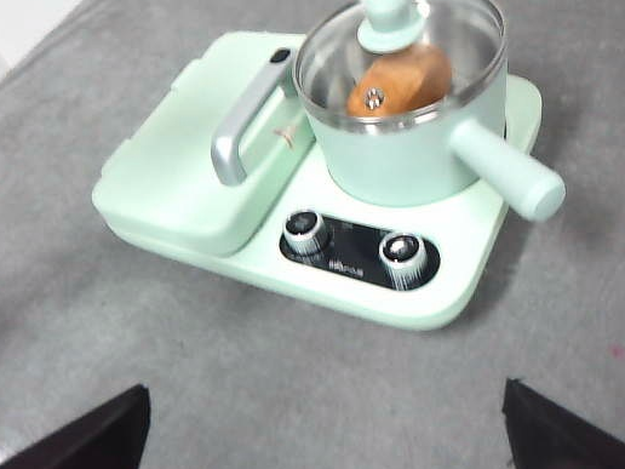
1. from the fingertips, is the potato at (403,80) under 50 cm away
(Y/N)
Y
2. Looking at the image, does the lid at (401,46) sit to the right of the end effector? (Y/N)
Y
3. What horizontal-and-vertical displacement aligns the gripper with the small steamer at (413,149)?
6.2 cm to the right and 1.3 cm up
4. What is the projected distance from the fingertips to the small steamer at (413,149) along the approach direction?
28.0 cm
5. Find the depth of the lid at (401,46).
38.0 cm
